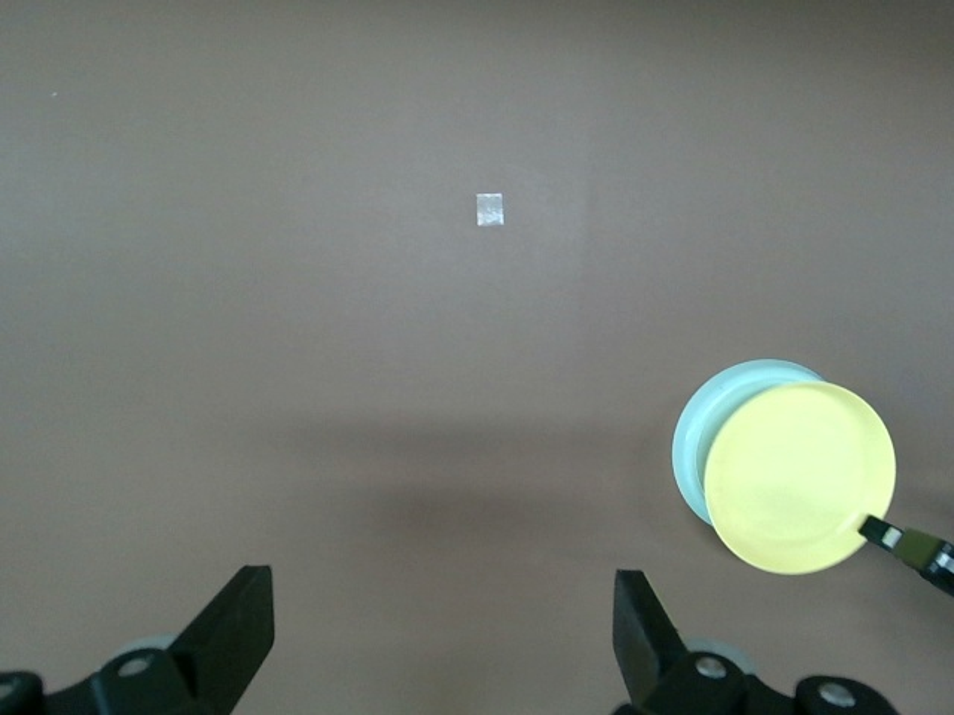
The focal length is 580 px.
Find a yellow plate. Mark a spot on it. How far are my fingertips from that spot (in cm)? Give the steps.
Where the fingertips would meet: pixel (445, 582), depth ≈ 16.4 cm
Yellow plate: pixel (799, 465), depth ≈ 51.7 cm
Ahead = object depth − fingertip depth = 51.7 − 16.4 = 35.3 cm
Right of the fingertips ≈ 29.7 cm
Down from the fingertips ≈ 2.9 cm
Straight-line distance = √(ahead² + right² + down²) = √(35.3² + 29.7² + 2.9²) = 46.2 cm
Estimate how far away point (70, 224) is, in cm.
54.6
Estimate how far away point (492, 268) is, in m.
0.551
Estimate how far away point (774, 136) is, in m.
0.535
